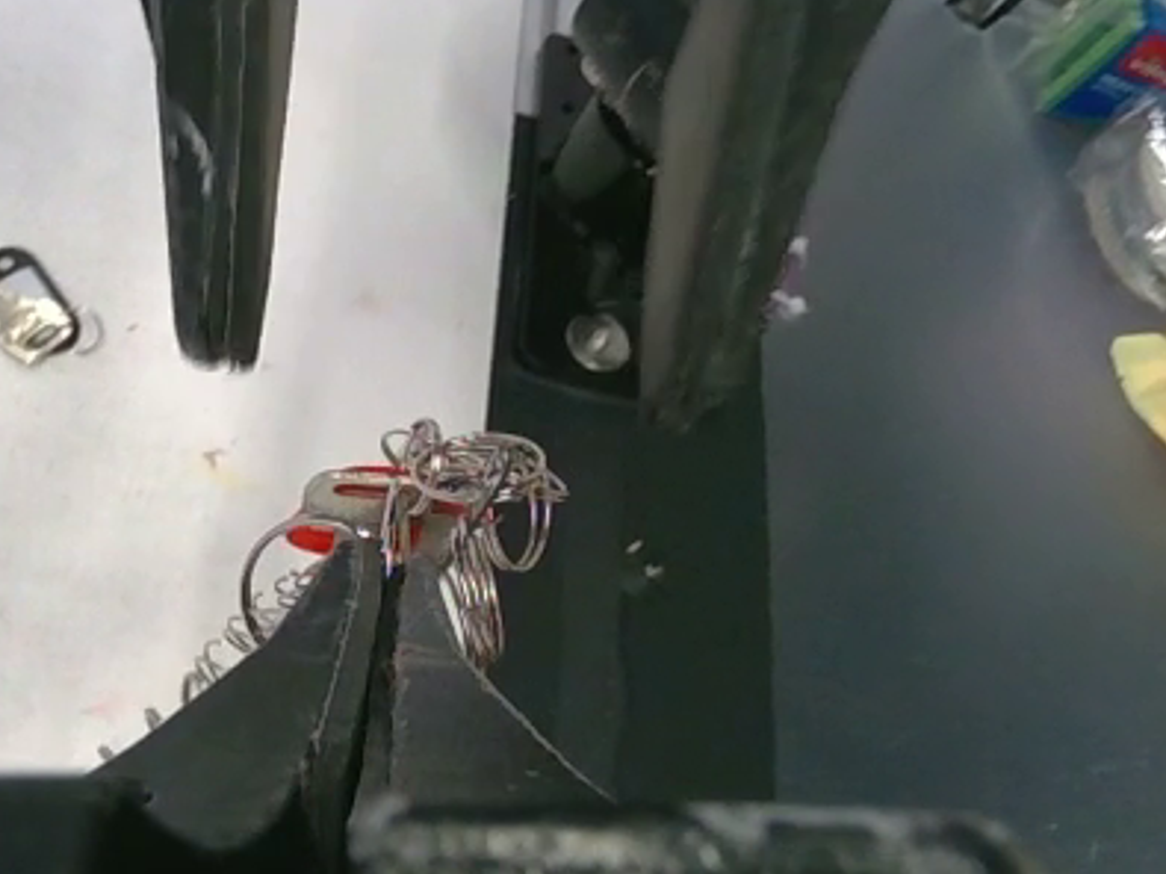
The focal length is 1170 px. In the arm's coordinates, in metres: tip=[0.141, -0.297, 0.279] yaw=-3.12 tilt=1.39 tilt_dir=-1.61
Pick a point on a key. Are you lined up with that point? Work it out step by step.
Key: pixel (30, 326)
Going straight down, the gripper lands at: (164, 864)
Offset right in the image ≈ -0.072 m
Offset up in the image ≈ 0.185 m
Image right, in the arm's axes = (cos(yaw), sin(yaw)) = (cos(-3.12), sin(-3.12)) = (-1.000, -0.022)
Image up, in the arm's axes = (-sin(yaw), cos(yaw)) = (0.022, -1.000)
Move = offset right · image right + offset up · image up = -0.072 · (-1.000, -0.022) + 0.185 · (0.022, -1.000) = (0.076, -0.183) m
Target = tip + move = (0.141, -0.297) + (0.076, -0.183) = (0.217, -0.480) m
Length of the move = √(0.076² + (-0.183)²) = 0.198 m
Lined up (within 0.02 m)? 0.198 ≥ 0.02, so no
